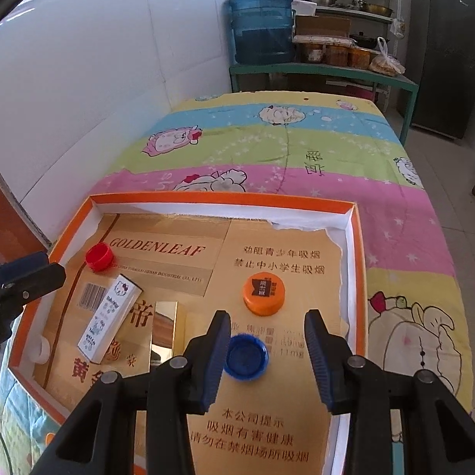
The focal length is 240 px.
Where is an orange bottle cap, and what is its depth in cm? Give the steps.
Position in the image: (264, 289)
Opposite edges: (259, 273), (269, 315)
Size in the image = √((269 − 259)² + (315 − 273)²) = 43 px
Real size ≈ 3.1 cm
Depth = focal length × real size / size in the image = 240 × 3.1 / 43 = 17.3 cm
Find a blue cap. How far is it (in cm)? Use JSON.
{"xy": [247, 354], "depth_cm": 14.3}
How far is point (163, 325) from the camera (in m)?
0.145
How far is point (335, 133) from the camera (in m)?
0.337
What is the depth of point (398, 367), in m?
0.140
